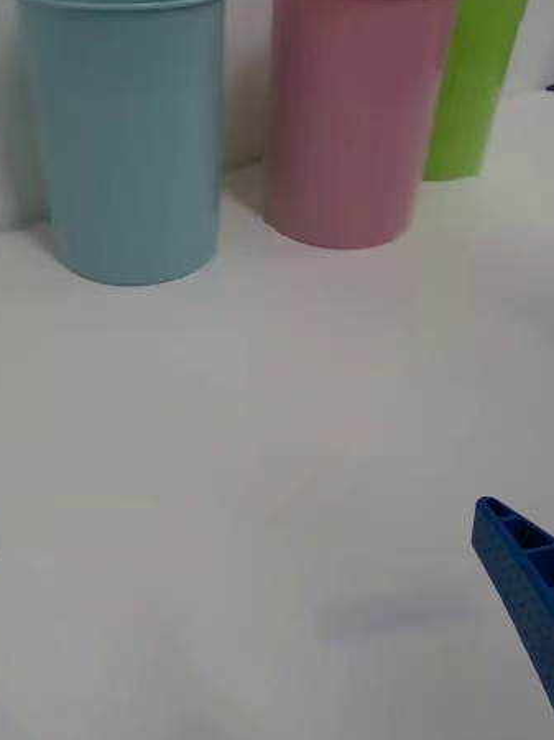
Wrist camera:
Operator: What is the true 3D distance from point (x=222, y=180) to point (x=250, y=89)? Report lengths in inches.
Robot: 4.1
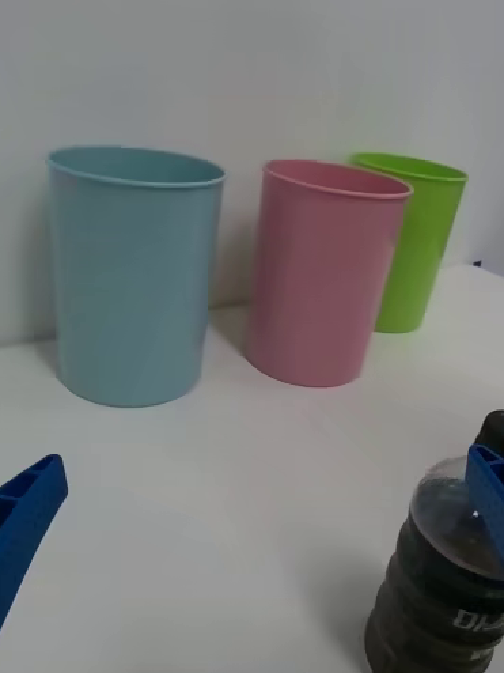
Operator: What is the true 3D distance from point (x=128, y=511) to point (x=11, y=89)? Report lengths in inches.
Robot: 15.5
